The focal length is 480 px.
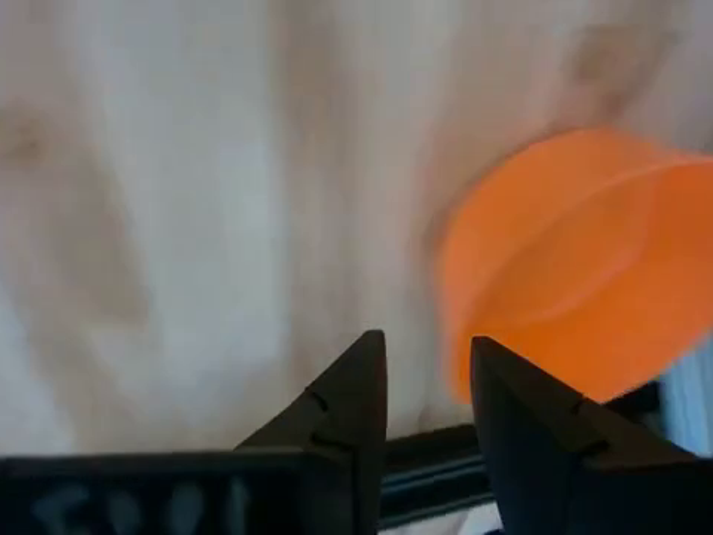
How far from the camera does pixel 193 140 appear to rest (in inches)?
5.30

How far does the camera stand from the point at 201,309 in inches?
6.86

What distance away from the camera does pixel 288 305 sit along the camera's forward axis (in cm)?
18.3

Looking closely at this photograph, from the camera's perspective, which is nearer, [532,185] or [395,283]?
[532,185]

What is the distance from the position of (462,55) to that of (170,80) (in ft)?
0.260

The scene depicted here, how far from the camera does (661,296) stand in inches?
7.20

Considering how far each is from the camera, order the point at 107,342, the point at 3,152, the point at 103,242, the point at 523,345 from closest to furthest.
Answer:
1. the point at 3,152
2. the point at 103,242
3. the point at 107,342
4. the point at 523,345

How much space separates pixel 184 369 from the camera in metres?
0.191

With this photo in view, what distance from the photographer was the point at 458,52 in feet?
0.442

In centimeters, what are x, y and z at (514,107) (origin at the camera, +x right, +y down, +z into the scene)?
(5.0, -5.1, 15.0)

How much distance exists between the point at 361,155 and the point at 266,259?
0.048m

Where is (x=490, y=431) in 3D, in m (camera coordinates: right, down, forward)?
(0.025, 0.030, 0.087)

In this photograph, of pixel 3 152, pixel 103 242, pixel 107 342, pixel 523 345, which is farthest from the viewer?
pixel 523 345

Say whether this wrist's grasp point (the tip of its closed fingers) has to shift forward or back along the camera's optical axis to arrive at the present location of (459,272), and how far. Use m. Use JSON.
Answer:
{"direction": "forward", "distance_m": 0.048}

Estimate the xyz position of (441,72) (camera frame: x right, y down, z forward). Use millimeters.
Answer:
(25, -56, 137)

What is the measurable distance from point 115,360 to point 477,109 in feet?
0.504

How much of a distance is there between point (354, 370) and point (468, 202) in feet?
0.323

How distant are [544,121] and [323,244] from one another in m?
0.085

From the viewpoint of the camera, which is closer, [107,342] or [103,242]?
[103,242]

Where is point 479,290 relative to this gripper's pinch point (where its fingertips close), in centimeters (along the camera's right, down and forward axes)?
(1.9, -1.3, 3.3)

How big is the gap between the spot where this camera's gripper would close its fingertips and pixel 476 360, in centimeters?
1.5

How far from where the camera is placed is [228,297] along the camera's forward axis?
17.4 centimetres

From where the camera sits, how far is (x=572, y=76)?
14.7cm

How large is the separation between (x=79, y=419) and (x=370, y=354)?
159 mm

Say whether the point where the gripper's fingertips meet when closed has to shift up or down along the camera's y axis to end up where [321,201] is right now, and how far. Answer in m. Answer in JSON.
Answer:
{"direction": "up", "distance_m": 0.041}

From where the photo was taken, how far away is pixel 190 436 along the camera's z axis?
22.0cm

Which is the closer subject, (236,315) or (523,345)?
(236,315)
